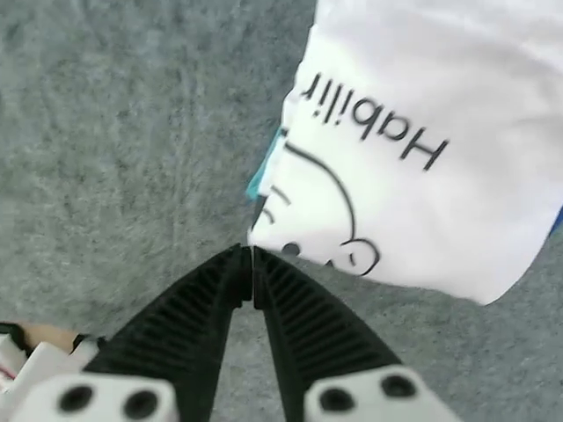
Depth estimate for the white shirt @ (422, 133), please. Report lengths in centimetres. around 18.6 centimetres
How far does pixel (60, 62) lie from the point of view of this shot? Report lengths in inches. around 8.2 inches
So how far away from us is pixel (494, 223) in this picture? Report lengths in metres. around 0.203 metres
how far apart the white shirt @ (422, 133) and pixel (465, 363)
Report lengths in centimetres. around 20.7 centimetres
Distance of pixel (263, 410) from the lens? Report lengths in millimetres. around 305 millimetres
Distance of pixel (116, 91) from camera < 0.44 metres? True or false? true
